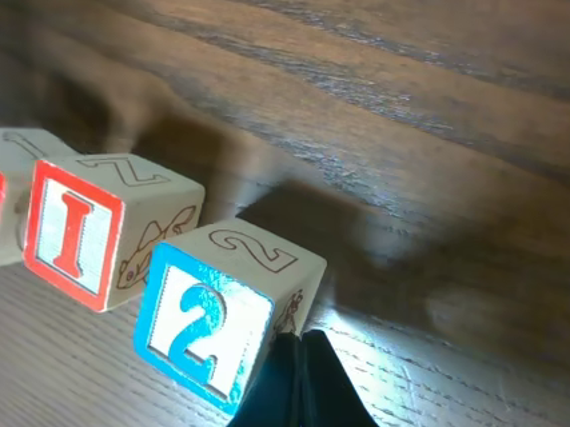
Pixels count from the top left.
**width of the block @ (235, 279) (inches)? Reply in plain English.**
Width-wise, the block @ (235, 279) comes in at 1.1 in.

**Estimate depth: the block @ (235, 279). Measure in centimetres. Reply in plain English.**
The camera is separated from the block @ (235, 279) by 8.4 cm.

